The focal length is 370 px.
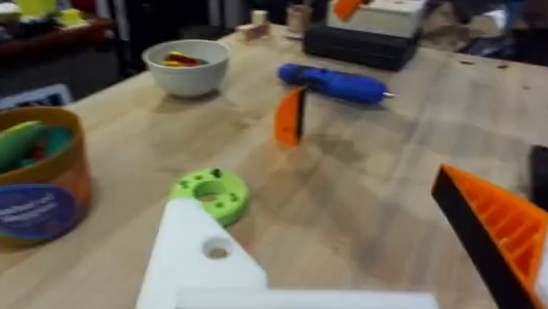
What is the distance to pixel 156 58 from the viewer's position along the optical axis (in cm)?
67.6

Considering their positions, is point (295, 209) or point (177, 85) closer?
point (295, 209)

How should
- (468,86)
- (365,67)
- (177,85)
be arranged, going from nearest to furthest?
(177,85)
(468,86)
(365,67)

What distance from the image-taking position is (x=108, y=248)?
0.378 m

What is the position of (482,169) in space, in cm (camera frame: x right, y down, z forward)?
(27.6, 2.0, 50.3)

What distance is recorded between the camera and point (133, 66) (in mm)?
2873

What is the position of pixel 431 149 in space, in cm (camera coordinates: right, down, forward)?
(22.6, -0.7, 54.4)

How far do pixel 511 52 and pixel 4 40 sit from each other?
1.756 metres

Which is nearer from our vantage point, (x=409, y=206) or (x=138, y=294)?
(x=138, y=294)

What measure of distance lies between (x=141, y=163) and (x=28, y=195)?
0.568ft

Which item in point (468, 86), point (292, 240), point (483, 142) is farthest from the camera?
point (468, 86)

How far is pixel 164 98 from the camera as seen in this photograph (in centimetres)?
67.5

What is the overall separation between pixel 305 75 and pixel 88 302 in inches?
20.04

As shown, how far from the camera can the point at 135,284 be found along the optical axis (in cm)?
34.2

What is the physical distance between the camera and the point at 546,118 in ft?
2.054

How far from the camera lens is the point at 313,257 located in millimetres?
375

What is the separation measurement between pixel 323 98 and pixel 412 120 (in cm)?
15.7

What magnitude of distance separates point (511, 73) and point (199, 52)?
63.9 cm

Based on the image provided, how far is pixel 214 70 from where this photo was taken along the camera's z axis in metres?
0.632

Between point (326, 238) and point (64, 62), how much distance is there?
11.809 ft

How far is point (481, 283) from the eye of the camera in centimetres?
35.3

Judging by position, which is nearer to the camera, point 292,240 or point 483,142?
point 292,240

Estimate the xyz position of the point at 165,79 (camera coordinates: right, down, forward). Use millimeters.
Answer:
(-182, -125, 622)
